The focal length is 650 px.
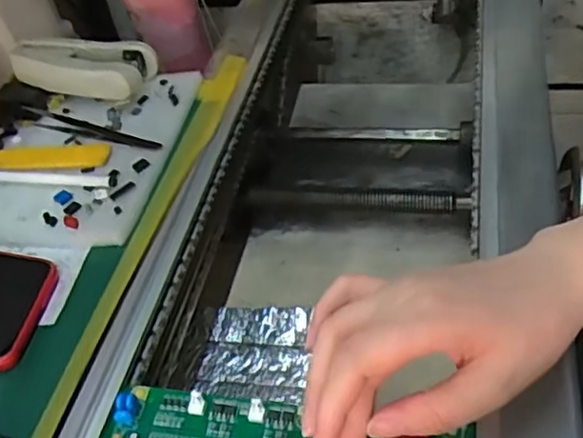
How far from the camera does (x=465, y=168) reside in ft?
1.907

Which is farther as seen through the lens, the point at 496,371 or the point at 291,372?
the point at 291,372

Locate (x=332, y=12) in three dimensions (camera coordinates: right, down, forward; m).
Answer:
(0.048, -0.240, 0.753)

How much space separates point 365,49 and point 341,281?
0.526 meters

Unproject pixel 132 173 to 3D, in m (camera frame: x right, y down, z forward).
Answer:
(-0.110, -0.031, 0.450)

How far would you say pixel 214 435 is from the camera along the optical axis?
0.334 metres

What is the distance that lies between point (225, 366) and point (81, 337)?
0.407ft

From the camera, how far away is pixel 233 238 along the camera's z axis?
0.575m

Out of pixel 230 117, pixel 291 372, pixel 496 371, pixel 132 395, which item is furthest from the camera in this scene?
pixel 230 117

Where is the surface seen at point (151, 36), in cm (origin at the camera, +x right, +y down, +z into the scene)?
(-13.5, -17.6, 62.7)

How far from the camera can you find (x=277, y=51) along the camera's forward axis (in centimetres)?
62.4

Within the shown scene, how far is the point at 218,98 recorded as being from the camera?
51.4cm

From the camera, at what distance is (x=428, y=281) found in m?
0.265

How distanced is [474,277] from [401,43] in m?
0.546

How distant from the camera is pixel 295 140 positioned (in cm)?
60.7

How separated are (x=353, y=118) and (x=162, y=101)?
0.224 metres

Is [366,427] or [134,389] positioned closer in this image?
[366,427]

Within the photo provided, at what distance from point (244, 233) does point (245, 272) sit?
1.71 inches

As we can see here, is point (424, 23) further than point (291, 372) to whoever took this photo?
Yes

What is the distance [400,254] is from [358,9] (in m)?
0.339

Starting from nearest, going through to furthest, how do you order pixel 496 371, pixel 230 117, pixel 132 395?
pixel 496 371, pixel 132 395, pixel 230 117

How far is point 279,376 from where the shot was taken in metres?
0.461

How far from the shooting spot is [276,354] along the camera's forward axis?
0.472m
